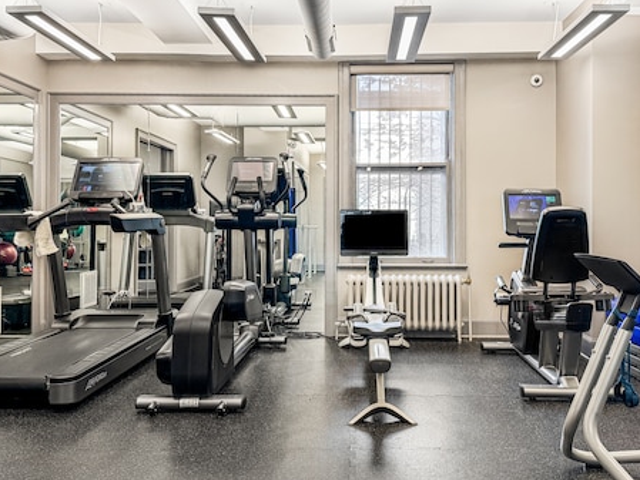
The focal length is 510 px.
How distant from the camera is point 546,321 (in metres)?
3.73

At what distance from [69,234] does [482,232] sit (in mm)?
4819

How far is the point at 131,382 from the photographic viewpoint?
14.3 feet

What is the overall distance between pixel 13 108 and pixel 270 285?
333cm

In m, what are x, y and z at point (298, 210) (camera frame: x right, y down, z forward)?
(-0.28, -0.41, 6.84)

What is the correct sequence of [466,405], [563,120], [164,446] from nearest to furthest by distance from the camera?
[164,446], [466,405], [563,120]

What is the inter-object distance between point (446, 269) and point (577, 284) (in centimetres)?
183

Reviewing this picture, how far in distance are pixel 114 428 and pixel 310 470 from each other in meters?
1.42

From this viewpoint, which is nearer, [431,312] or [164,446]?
[164,446]

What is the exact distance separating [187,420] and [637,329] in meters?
3.63

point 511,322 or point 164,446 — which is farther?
point 511,322

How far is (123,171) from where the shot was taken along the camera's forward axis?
492cm

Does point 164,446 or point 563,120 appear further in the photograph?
point 563,120

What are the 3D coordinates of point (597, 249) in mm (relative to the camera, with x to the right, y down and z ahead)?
(2696, 95, 4774)

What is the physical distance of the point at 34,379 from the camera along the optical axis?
12.3ft

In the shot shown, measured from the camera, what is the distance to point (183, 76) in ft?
19.4

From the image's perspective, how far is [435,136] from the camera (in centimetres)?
591

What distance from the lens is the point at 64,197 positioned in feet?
17.1

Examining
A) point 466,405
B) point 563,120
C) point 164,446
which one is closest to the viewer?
point 164,446

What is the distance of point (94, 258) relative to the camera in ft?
20.5

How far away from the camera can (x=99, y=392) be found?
13.5ft

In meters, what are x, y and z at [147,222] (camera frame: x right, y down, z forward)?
(-1.49, -0.16, 4.50)

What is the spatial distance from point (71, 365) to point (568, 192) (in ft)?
16.3
